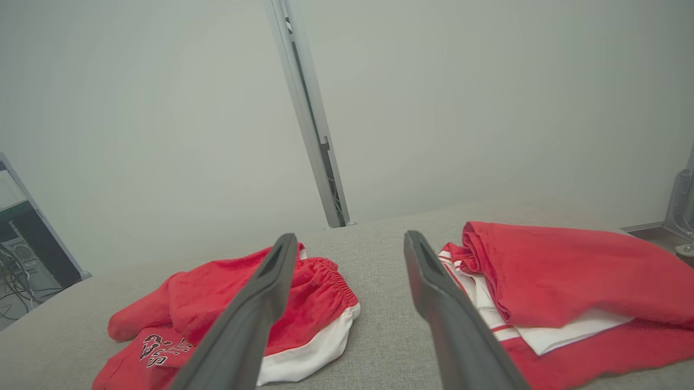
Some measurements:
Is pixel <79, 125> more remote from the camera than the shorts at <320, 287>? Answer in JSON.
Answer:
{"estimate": true}
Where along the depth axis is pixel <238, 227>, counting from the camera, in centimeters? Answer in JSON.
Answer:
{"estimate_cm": 81.1}
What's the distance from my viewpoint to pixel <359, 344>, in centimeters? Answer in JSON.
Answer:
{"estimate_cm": 24.7}
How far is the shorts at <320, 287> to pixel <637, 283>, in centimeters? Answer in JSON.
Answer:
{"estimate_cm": 27.3}
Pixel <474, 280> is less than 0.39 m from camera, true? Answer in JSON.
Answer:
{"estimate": true}
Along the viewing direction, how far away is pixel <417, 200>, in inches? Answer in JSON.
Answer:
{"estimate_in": 29.6}
